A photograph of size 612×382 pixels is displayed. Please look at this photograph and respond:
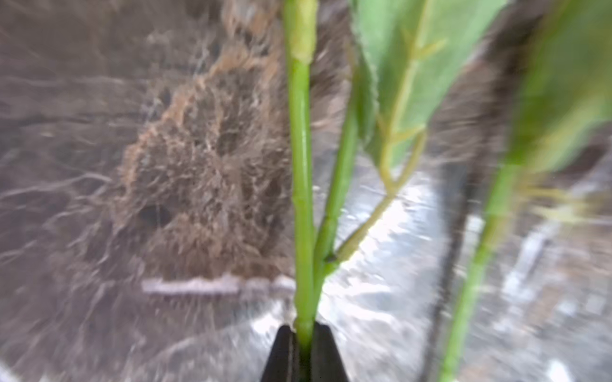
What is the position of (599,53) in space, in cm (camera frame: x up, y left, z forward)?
(3.4, -7.6, 8.1)

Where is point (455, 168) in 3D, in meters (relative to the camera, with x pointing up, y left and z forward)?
(0.008, -0.053, 0.113)

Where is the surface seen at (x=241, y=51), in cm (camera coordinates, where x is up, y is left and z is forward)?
(4.0, 2.0, 9.3)

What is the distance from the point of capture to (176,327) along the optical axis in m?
0.113

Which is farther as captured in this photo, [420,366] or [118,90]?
[420,366]

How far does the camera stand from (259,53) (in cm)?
9.4

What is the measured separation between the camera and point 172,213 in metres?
0.103

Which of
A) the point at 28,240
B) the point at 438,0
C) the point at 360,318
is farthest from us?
the point at 360,318

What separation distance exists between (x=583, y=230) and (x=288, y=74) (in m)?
0.129

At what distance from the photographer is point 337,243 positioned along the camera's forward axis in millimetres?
113

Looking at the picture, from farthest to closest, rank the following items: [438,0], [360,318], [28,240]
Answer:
[360,318], [28,240], [438,0]

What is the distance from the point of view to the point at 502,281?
0.128 metres

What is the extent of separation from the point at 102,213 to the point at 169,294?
33 mm

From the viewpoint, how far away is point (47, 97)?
0.089 metres

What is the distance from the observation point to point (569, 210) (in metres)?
0.125

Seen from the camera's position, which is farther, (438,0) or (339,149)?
(339,149)

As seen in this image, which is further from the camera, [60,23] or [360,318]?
[360,318]

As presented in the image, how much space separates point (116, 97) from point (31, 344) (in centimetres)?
8.1

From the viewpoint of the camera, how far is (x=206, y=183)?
10.2 centimetres

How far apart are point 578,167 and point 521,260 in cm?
3.9

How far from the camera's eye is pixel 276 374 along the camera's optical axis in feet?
0.242

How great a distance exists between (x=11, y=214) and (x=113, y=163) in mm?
33

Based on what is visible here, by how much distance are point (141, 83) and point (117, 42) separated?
1.2 cm
